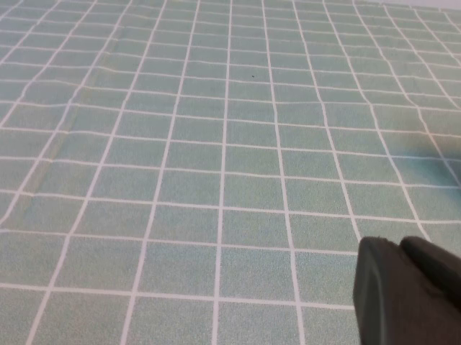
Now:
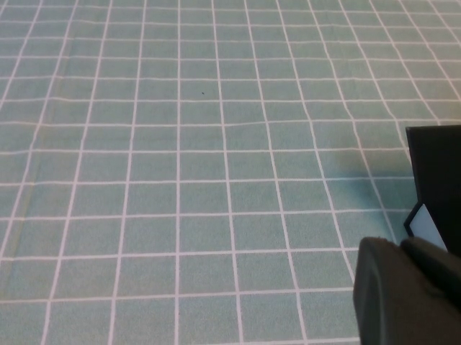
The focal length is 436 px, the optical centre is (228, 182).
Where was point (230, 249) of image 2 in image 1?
[282, 208]
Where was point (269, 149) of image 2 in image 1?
[324, 126]
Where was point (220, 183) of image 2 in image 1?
[271, 150]
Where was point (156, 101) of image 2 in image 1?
[204, 79]
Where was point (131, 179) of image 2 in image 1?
[173, 138]
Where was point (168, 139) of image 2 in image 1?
[215, 109]
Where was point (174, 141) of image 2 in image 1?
[221, 110]
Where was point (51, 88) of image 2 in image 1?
[97, 60]
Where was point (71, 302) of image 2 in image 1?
[94, 241]
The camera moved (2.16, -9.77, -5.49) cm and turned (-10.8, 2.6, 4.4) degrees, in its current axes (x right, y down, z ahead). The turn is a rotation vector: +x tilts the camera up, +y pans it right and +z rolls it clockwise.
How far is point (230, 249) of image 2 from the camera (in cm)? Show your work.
Match in image 1: (282, 208)
Lens distortion: small
Without the rotation = (282, 208) rotated by (10.8, -2.6, -4.4) degrees = (261, 122)
Disparity in y = 122 - 249 = -127 px
Pixels from centre = 122 - 182 = -60 px
Depth = (focal length × move down - pixels from centre × move ahead) / disparity = (436 × (-9.77) - (-60) × (-5.49)) / (-127) = (-4259.72 - 329.4) / (-127) = -4589.12 / (-127) = 36.1 cm
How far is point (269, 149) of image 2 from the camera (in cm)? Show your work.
Match in image 1: (324, 126)
Lens distortion: small
Without the rotation = (324, 126) rotated by (10.8, -2.6, -4.4) degrees = (299, 33)
Disparity in y = 33 - 149 = -116 px
Pixels from centre = 33 - 182 = -149 px
Depth = (focal length × move down - pixels from centre × move ahead) / disparity = (436 × (-9.77) - (-149) × (-5.49)) / (-116) = (-4259.72 - 818.01) / (-116) = -5077.73 / (-116) = 43.8 cm
